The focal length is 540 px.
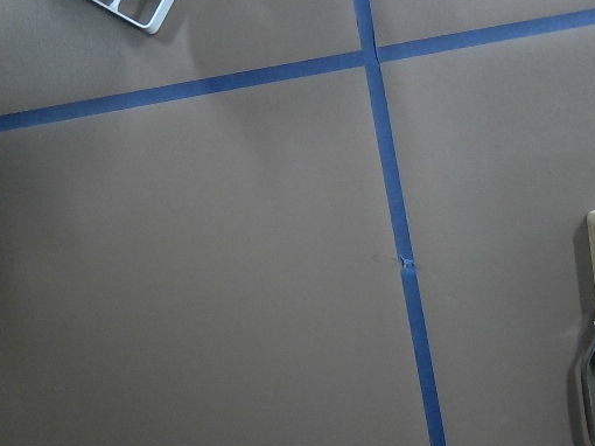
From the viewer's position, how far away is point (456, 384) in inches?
13.60

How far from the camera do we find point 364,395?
1.139 feet

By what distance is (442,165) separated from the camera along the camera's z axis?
0.338 meters

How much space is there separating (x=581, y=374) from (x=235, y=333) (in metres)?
0.219

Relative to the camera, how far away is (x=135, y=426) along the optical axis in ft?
1.153

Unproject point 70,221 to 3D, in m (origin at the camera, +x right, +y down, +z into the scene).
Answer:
(-0.142, -0.001, 0.344)

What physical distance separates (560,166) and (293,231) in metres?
0.172

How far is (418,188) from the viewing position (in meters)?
0.339

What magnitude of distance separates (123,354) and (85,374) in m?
0.027

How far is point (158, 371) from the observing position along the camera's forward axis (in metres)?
0.349

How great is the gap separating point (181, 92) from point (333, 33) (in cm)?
10.1

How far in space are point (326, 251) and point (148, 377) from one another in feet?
0.454

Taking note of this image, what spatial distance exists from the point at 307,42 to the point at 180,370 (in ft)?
0.726

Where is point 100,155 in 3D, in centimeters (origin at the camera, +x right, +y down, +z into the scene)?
(-12.3, -4.2, 34.1)

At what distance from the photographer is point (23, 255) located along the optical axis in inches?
13.62

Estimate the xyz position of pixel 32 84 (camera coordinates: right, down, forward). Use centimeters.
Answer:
(-16.5, -8.6, 33.9)

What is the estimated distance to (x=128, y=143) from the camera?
1.117 ft

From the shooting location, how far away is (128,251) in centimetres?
34.5
